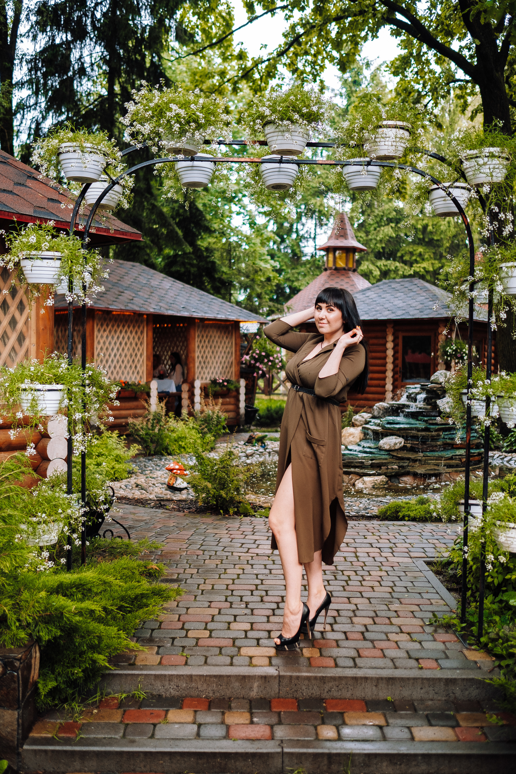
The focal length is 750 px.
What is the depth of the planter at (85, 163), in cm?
356.5
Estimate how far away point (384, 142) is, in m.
3.487
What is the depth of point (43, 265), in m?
3.615
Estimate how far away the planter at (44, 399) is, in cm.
365.4
